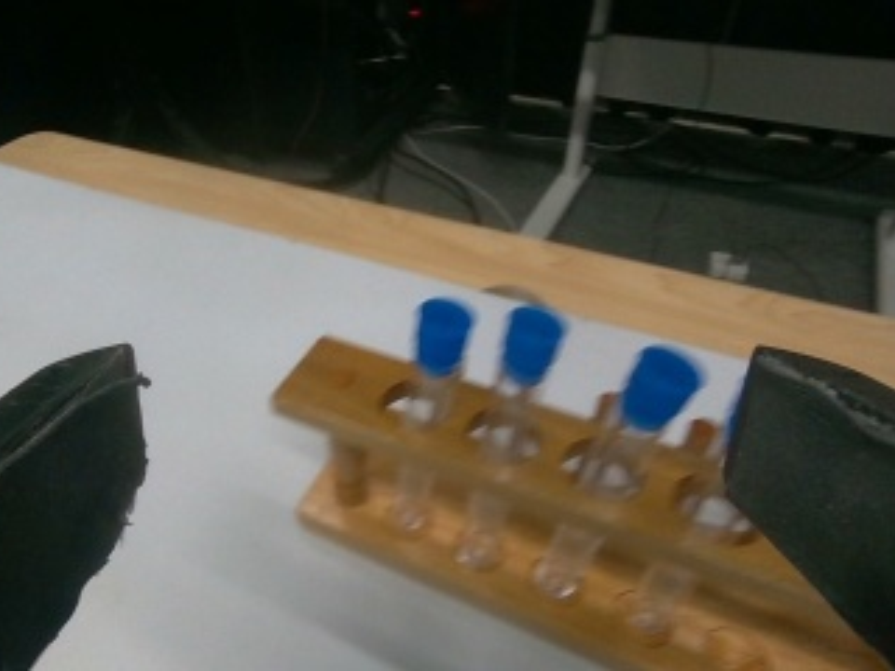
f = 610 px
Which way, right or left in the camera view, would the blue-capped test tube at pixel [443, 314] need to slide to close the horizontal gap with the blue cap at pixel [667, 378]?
right
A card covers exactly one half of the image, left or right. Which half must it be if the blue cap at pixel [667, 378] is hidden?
right
